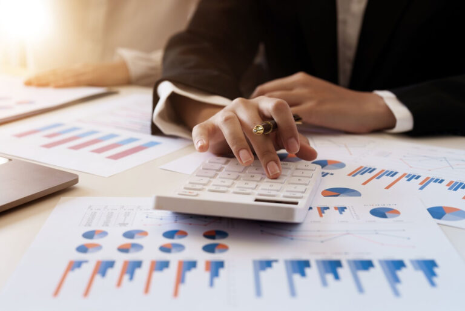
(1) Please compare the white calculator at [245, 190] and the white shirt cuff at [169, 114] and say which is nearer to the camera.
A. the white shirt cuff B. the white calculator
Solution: B.
